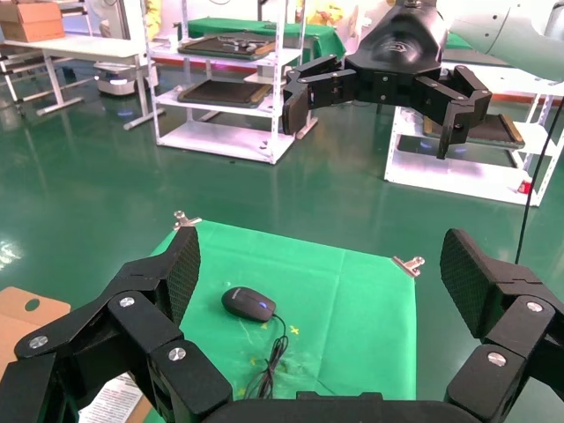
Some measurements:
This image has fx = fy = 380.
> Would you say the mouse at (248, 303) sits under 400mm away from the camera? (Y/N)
N
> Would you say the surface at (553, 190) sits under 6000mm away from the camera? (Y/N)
Y
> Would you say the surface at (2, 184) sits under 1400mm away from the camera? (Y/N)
N
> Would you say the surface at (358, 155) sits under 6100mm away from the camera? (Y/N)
Y
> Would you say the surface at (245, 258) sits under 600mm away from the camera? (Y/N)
N
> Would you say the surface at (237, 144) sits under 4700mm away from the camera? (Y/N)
Y
